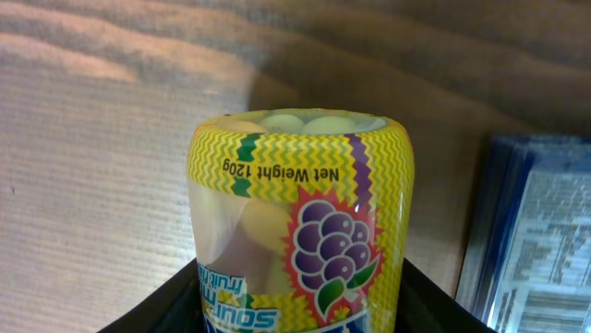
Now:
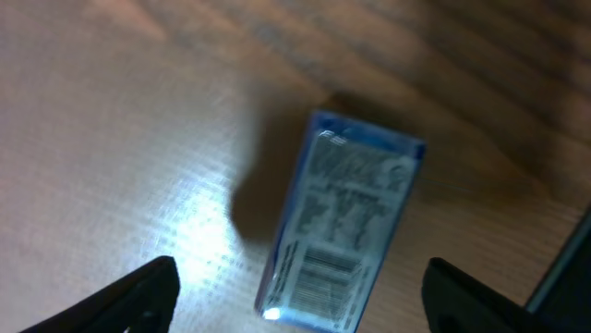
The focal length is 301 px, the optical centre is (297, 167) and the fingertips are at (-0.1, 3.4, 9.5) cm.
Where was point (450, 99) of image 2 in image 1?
out of view
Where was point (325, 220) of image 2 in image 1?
[550, 262]
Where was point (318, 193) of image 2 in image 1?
[537, 236]
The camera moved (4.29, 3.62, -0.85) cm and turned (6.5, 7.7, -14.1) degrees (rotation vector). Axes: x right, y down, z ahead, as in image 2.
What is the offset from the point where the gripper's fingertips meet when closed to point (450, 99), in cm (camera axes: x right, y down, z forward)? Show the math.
In image 1: out of view, so can't triangulate
Depth by eye: about 11.4 cm
Right of the camera = (x - centre x) * depth / focal length = (450 - 297) * 11.4 / 301 = 5.8 cm
Down from the camera = (y - centre y) * depth / focal length = (99 - 167) * 11.4 / 301 = -2.6 cm
From the fingertips = (right, down, depth) - fingertips = (5.8, -2.6, 11.4) - (-0.1, 3.4, 9.5) = (5.9, -6.0, 1.9) cm
Is that point where the fingertips would close? no
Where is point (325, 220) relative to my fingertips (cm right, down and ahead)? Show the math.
In image 1: (550, 262)
Lens distortion: small
Corrected for the turn = (550, 262) rotated by (-6.5, -7.7, 14.1) degrees = (466, 343)
Parallax in x = 466 - 325 = 141 px
Pixels from centre = 466 - 297 = 169 px
Depth = (focal length * move right - pixels from centre * move ahead) / parallax = (301 * 4.29 - 169 * (-0.85)) / 141 = (1291.29 - (-143.65)) / 141 = 1434.94 / 141 = 10.2 cm
Right of the camera = (x - centre x) * depth / focal length = (325 - 297) * 10.2 / 301 = 0.9 cm
Down from the camera = (y - centre y) * depth / focal length = (220 - 167) * 10.2 / 301 = 1.8 cm
From the fingertips = (right, down, depth) - fingertips = (0.9, 1.8, 10.2) - (-0.1, 3.4, 9.5) = (1.0, -1.6, 0.7) cm
Is that point where the fingertips would close? maybe
